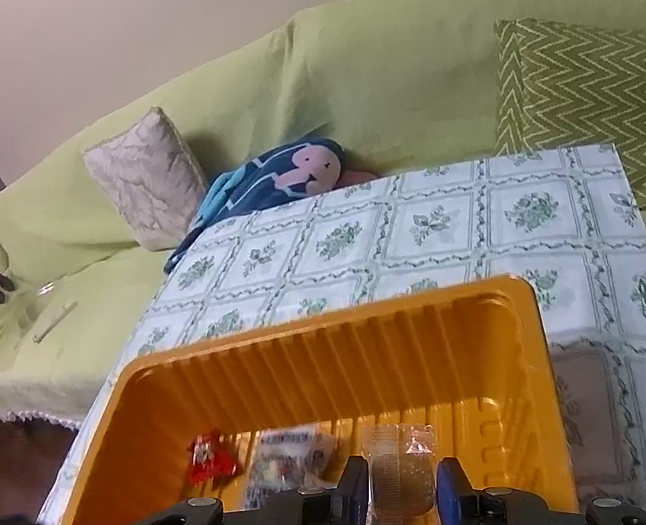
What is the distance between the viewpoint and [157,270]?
4.862ft

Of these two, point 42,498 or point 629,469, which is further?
point 42,498

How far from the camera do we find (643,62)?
0.74m

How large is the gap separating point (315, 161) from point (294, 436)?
0.89m

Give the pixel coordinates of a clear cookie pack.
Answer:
[397,476]

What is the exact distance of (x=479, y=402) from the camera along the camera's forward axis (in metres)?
0.26

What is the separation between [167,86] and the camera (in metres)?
1.44

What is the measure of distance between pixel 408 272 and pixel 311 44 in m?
0.91

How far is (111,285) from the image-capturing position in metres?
1.59

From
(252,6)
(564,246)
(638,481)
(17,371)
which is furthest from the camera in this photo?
(17,371)

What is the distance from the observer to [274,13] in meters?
1.28

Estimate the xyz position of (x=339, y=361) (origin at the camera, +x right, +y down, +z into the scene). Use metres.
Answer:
(0.009, 0.056, 0.278)

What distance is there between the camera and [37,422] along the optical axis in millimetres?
1997

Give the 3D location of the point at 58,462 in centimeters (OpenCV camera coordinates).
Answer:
(-112.1, 74.8, 171.1)

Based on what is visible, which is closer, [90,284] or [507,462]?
[507,462]

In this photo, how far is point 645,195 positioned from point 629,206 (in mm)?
573

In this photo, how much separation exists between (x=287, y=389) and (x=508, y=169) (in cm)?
29.7

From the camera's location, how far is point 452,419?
263mm
